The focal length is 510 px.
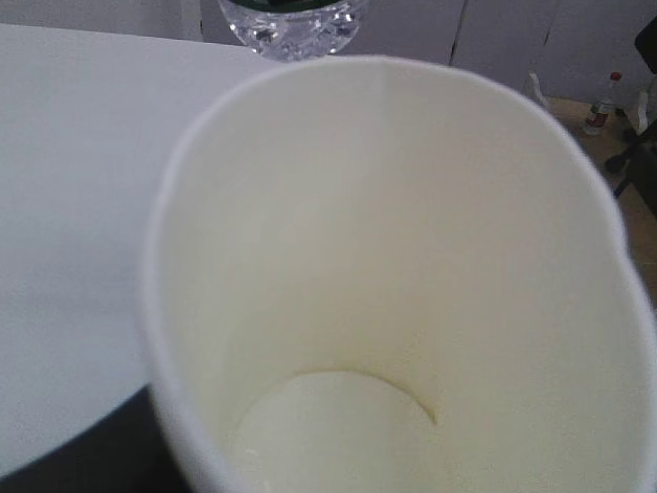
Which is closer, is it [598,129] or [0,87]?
[0,87]

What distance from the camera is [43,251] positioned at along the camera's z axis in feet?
0.87

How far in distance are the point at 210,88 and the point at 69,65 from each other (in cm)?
11.7

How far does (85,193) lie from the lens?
0.995 feet

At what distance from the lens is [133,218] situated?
29.1 centimetres

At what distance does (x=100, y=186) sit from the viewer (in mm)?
309

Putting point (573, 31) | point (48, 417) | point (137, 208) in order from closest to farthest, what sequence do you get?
1. point (48, 417)
2. point (137, 208)
3. point (573, 31)

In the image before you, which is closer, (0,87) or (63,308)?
(63,308)

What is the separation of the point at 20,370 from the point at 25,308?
0.113 ft

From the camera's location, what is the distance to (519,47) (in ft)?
5.80

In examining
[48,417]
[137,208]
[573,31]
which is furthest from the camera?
[573,31]

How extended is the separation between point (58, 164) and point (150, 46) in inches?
7.43

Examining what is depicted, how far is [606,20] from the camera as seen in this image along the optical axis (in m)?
1.74

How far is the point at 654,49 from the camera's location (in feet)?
4.86

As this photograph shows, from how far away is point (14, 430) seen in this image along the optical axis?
19.9cm

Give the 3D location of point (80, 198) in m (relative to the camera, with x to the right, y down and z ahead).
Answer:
(-0.144, -0.028, 0.299)

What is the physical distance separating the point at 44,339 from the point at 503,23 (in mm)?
1794

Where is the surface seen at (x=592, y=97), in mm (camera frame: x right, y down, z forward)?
(1004, -566, 1958)

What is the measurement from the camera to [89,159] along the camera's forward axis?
1.075 feet

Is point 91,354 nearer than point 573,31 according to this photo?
Yes

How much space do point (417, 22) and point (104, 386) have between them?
1.58 m

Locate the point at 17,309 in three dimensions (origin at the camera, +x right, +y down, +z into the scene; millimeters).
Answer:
(-143, 29, 239)
